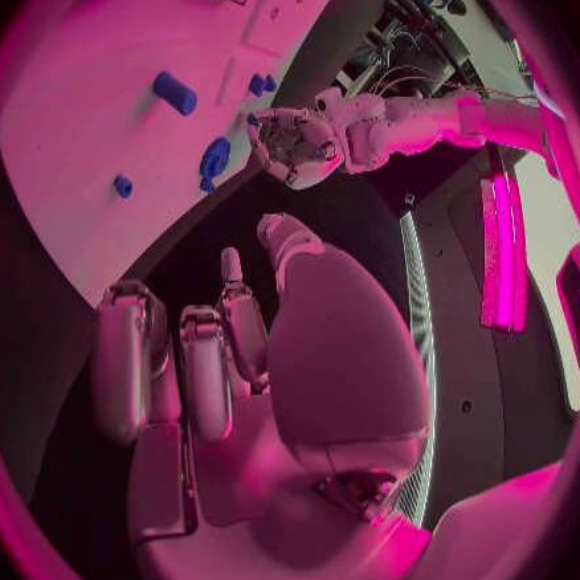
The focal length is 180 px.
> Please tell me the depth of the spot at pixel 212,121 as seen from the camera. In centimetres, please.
18.3 centimetres
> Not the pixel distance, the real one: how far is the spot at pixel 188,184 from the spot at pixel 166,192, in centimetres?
5.1 centimetres
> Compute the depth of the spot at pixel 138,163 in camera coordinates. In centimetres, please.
11.7 centimetres
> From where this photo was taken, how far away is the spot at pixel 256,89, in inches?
7.3 inches
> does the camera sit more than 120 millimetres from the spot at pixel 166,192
Yes
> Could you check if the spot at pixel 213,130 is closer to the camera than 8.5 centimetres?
No
